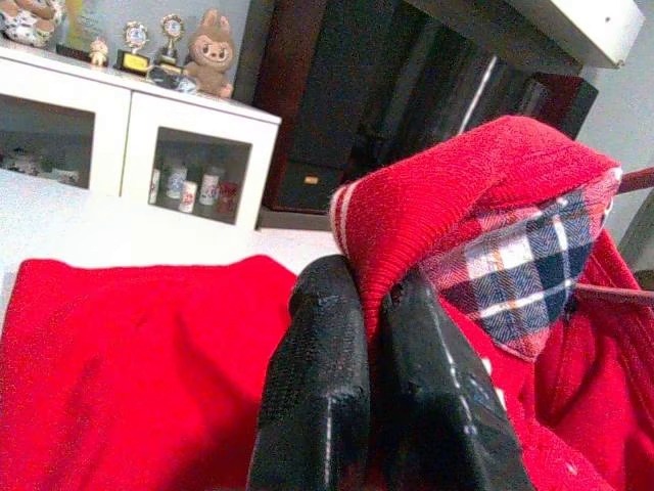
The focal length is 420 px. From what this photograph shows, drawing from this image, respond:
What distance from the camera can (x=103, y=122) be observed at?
889 millimetres

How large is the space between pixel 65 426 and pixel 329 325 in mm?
273

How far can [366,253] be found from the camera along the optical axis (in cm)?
7.7

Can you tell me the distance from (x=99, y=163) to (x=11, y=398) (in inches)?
30.05

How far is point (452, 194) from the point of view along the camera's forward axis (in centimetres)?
8.0

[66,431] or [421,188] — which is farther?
[66,431]

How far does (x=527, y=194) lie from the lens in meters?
0.100

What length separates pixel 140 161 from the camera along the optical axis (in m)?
0.951

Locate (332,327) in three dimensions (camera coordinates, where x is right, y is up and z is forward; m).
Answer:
(0.000, -0.013, 0.064)

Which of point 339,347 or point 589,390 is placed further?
point 589,390

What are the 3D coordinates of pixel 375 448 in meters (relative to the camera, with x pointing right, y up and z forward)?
(0.007, -0.033, 0.066)

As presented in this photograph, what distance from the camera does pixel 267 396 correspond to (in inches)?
2.46

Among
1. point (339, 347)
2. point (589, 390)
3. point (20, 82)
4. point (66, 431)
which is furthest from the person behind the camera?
point (20, 82)

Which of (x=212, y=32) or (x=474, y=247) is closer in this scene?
(x=474, y=247)

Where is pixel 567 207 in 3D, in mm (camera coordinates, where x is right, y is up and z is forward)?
(63, 10, 108)

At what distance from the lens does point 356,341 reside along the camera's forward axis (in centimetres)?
6.3

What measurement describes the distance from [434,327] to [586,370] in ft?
0.467

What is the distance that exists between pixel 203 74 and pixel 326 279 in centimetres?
131.0

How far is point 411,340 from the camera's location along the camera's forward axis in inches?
2.54

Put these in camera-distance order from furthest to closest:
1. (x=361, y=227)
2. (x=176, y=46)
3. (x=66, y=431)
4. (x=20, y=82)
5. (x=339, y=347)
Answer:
(x=176, y=46) > (x=20, y=82) > (x=66, y=431) > (x=361, y=227) > (x=339, y=347)

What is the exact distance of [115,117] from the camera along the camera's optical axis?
897 millimetres

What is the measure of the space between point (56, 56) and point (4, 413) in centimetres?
95.0
